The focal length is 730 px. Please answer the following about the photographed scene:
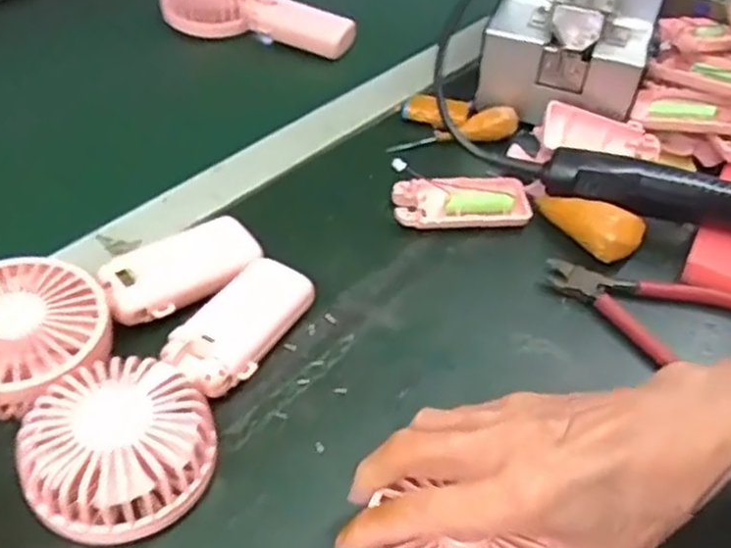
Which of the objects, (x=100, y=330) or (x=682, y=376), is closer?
(x=682, y=376)

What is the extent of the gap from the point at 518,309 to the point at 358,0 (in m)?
0.500

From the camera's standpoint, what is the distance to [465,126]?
58.0 centimetres

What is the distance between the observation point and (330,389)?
1.391ft

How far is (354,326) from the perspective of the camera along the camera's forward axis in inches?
17.94

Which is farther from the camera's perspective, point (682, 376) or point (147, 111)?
point (147, 111)

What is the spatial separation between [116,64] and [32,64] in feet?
0.249

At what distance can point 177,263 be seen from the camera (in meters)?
0.445

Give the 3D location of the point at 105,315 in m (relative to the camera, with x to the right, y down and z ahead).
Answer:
(-0.143, 0.023, 0.411)

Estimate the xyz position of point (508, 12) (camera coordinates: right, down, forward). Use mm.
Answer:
(113, -206, 565)

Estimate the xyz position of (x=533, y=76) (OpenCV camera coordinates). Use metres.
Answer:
(0.131, -0.154, 0.559)

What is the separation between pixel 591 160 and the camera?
0.505 metres

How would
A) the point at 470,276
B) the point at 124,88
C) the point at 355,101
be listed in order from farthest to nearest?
the point at 124,88 > the point at 355,101 > the point at 470,276

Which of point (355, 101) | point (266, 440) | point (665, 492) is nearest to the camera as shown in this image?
point (665, 492)

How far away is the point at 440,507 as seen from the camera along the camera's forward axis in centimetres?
28.9

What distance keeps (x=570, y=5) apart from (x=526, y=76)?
0.202 ft

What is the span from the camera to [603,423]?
0.295 meters

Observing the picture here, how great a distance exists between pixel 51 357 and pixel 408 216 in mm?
244

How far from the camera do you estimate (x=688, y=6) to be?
25.65 inches

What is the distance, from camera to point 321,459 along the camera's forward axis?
398 millimetres

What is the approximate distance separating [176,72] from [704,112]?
0.519 metres

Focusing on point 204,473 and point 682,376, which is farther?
point 204,473

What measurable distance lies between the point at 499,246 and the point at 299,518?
8.83 inches
